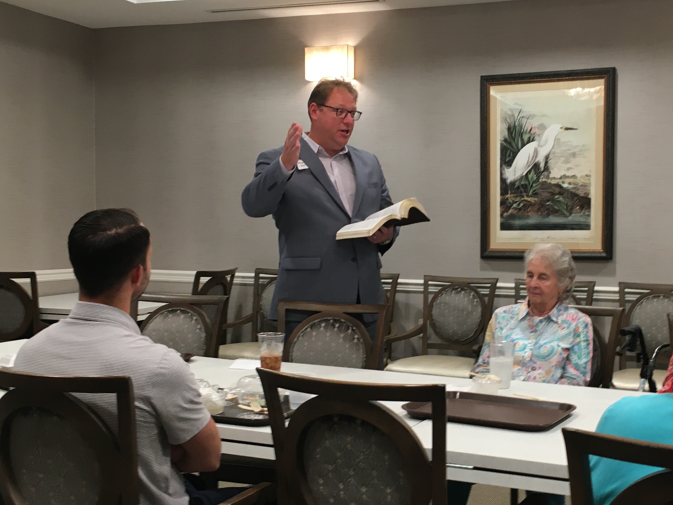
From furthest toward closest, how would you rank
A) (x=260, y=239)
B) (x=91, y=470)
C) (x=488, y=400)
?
(x=260, y=239), (x=488, y=400), (x=91, y=470)

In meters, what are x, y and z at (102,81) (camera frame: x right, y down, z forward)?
(-1.73, -1.27, 6.34)

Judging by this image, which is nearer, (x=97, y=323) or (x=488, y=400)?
(x=97, y=323)

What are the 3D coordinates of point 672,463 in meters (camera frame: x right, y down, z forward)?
(0.48, 0.30, 1.13)

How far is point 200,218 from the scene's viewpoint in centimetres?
601

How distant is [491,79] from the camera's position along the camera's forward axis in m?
5.06

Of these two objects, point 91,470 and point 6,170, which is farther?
point 6,170

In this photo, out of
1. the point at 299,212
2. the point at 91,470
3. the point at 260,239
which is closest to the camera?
the point at 91,470

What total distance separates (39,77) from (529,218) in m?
3.50

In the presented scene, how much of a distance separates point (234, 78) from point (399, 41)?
4.06 feet

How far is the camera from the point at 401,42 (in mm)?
5352

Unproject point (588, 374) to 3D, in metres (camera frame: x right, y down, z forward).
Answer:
(0.92, 0.44, 2.90)

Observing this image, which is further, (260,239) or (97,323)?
(260,239)

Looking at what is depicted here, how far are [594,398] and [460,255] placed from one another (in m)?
2.95

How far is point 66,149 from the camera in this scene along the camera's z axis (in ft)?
20.2

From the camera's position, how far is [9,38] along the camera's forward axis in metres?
5.71

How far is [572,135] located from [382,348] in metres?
2.44

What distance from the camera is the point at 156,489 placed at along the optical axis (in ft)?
5.83

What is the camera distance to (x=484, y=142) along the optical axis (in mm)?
5080

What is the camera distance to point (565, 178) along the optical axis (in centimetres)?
490

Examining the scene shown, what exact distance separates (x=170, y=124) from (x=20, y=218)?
3.95 feet

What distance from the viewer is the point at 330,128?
357 cm

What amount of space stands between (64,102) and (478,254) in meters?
3.19
